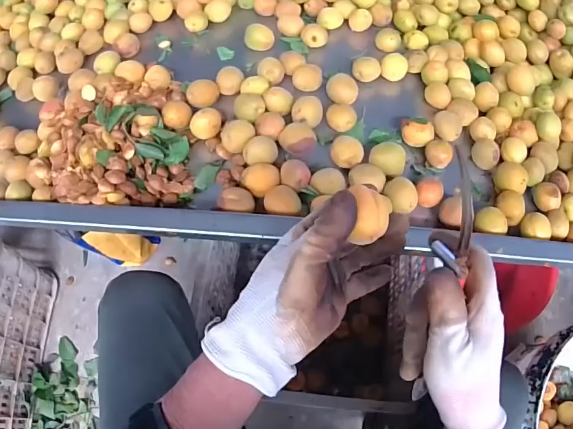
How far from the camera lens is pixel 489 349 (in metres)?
0.243

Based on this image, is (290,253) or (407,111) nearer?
(290,253)

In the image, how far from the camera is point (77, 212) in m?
0.440

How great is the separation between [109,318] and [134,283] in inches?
1.92

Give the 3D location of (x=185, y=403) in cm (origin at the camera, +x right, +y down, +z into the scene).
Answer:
(-6.8, 12.8, 26.0)

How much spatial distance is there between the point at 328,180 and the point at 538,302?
63.2 centimetres

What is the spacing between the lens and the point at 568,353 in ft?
2.166

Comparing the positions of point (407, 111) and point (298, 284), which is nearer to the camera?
point (298, 284)

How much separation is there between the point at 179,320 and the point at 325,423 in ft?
1.608

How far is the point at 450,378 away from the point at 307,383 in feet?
1.898

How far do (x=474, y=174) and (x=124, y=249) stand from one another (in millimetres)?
640

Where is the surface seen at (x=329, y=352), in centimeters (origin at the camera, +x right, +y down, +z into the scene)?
(8.8, 27.2, 80.0)

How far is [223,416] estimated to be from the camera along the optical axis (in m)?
0.260

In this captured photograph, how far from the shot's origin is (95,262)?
88.3cm

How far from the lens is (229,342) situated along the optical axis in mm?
264

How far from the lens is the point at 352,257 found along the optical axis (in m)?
0.328

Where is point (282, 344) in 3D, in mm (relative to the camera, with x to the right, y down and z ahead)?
(-2, 85, 267)

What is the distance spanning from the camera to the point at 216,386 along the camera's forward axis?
25.8cm

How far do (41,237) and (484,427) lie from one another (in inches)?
38.75

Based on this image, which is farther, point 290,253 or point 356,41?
point 356,41

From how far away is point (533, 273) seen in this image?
31.90 inches
